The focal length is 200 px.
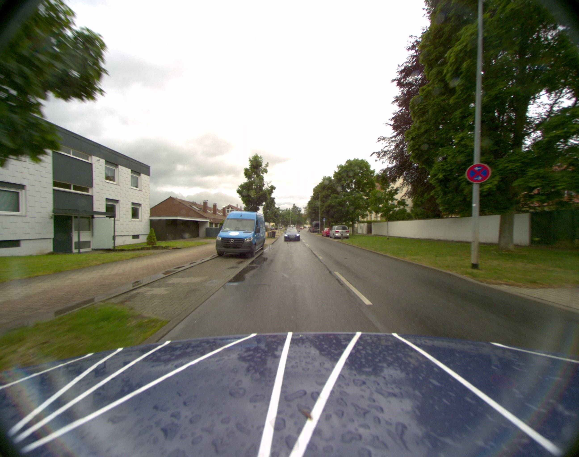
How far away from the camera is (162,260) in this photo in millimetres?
9688

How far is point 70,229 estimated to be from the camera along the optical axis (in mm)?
12461

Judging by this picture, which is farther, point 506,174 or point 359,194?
point 359,194

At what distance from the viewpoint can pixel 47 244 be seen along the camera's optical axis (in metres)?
11.2

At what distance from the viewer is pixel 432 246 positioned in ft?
44.0

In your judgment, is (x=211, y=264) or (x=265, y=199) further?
(x=265, y=199)

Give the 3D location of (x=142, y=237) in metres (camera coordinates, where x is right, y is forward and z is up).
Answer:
(-13.42, 18.40, -0.65)

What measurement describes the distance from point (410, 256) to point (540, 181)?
5.01 meters

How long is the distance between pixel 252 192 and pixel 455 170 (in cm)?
1256

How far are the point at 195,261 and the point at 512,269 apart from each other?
40.6 ft

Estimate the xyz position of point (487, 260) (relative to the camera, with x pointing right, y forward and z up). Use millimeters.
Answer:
(7963, 8224, -1211)

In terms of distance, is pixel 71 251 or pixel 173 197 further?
pixel 173 197

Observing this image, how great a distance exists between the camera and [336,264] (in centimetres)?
912

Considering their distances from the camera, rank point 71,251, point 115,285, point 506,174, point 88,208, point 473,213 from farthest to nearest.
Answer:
point 88,208, point 71,251, point 473,213, point 506,174, point 115,285

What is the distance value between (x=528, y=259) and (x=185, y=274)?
13.0m

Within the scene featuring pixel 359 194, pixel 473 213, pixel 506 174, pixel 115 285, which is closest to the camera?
pixel 115 285

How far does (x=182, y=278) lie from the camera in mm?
6721

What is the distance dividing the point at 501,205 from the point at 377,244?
8839 millimetres

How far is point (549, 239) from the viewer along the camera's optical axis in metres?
10.8

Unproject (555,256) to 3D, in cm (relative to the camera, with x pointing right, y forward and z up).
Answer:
(1103, 846, -108)

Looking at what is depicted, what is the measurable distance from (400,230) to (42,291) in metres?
28.3

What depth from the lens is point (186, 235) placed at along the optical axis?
22.9 m

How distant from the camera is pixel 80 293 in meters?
4.93
